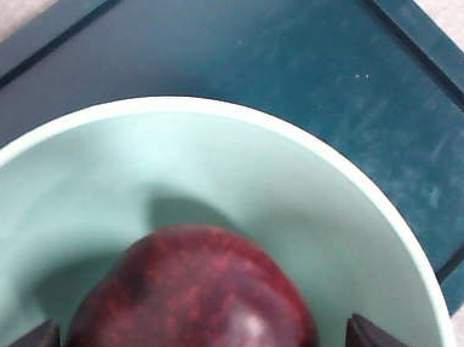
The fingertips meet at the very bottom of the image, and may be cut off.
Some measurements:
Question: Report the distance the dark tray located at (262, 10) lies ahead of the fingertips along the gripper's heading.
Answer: 4.1 inches

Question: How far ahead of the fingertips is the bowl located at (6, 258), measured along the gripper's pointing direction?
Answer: 0.9 inches

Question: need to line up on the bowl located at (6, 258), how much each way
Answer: 2.1 inches left, then 0.3 inches up

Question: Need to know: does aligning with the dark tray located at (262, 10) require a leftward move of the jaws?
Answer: no

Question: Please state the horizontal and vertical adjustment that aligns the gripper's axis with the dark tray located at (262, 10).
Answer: 0.8 inches right, then 2.6 inches up

